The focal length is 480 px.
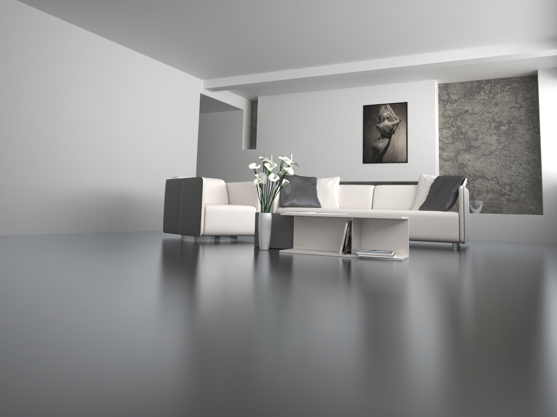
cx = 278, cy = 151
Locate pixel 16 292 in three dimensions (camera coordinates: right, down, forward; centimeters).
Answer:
(-97, 52, 177)

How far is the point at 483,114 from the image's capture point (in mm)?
7528

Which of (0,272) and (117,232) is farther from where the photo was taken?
(117,232)

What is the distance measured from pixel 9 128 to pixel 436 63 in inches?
205

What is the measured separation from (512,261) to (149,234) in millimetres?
4005

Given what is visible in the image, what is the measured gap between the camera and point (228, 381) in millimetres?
912

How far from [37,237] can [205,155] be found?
4936 mm

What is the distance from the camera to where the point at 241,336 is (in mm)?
1239

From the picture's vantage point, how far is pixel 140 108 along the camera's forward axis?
675 cm

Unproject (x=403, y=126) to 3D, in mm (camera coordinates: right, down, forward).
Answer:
(2033, -406, 7799)

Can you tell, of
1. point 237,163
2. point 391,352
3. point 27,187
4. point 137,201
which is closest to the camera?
point 391,352

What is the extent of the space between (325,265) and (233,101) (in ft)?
20.5

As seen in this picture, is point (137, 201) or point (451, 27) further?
point (137, 201)

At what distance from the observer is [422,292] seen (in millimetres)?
2050

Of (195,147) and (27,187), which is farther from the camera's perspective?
(195,147)

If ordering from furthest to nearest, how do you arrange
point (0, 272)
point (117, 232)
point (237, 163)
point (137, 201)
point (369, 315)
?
point (237, 163) → point (137, 201) → point (117, 232) → point (0, 272) → point (369, 315)

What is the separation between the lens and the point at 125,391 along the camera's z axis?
0.85 m

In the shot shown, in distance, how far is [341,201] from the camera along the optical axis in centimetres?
617

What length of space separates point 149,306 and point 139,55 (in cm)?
573

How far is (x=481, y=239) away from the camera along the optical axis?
23.2ft

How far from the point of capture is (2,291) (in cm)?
177

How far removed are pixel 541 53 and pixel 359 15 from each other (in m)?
2.44

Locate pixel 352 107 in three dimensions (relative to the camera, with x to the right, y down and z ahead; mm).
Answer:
(1279, -757, 8250)
